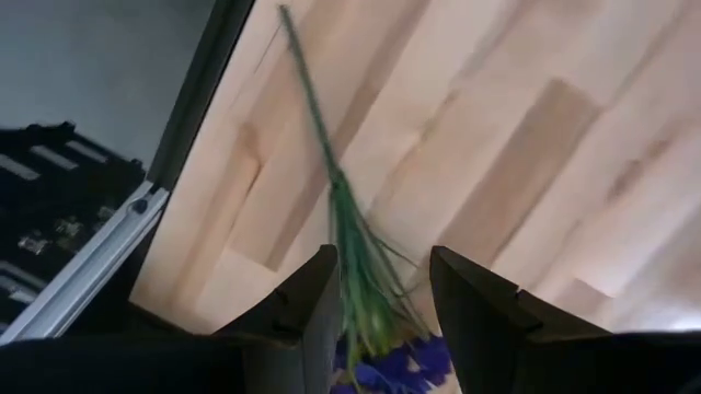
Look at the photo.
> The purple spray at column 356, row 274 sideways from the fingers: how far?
Left: 12 mm.
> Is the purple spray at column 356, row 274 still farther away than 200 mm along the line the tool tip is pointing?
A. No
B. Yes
A
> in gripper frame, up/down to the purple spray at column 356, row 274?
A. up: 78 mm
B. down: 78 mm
B
